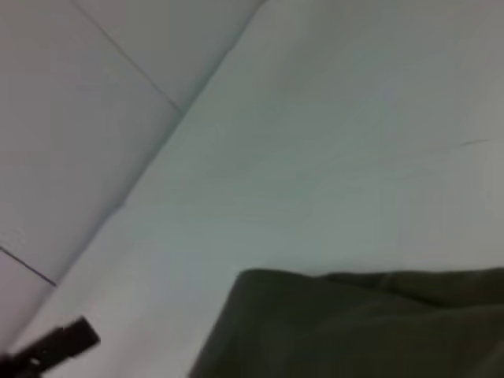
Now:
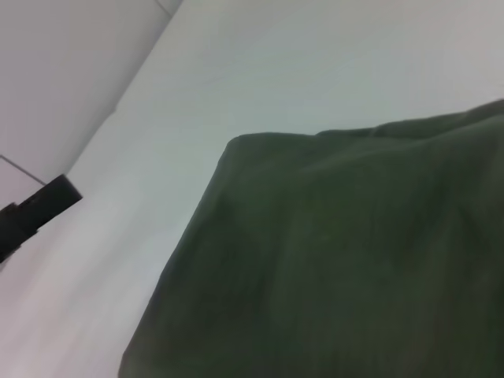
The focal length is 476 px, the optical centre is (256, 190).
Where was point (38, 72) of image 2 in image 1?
[49, 169]
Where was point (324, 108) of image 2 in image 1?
[333, 239]
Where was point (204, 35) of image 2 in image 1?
[213, 139]
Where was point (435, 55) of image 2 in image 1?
[441, 201]
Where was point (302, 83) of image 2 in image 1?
[311, 208]
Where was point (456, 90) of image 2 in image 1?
[465, 243]
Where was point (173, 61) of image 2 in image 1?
[182, 161]
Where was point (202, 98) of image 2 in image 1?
[211, 206]
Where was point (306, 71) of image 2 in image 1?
[315, 195]
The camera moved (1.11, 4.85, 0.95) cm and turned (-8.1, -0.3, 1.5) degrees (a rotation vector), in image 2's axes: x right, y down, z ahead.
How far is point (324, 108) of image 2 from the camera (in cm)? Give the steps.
Match in image 1: (333, 239)
Lens distortion: small
With the camera's turn undone = (333, 239) rotated by (8.1, 0.3, -1.5) degrees = (336, 169)
Parallax in y = 169 - 108 = 61 px
Pixels from centre = 169 - 190 = -21 px
Depth = (focal length * move down - pixels from centre * move ahead) / parallax = (476 * 4.85 - (-21) * 0.95) / 61 = (2308.6 - (-19.95)) / 61 = 2328.55 / 61 = 38.2 cm
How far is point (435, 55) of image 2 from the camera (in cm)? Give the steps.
Match in image 1: (441, 201)
Lens distortion: small
With the camera's turn undone = (441, 201) rotated by (8.1, 0.3, -1.5) degrees = (445, 128)
Parallax in y = 128 - 55 = 73 px
Pixels from centre = 128 - 190 = -62 px
Depth = (focal length * move down - pixels from centre * move ahead) / parallax = (476 * 4.85 - (-62) * 0.95) / 73 = (2308.6 - (-58.9)) / 73 = 2367.5 / 73 = 32.4 cm
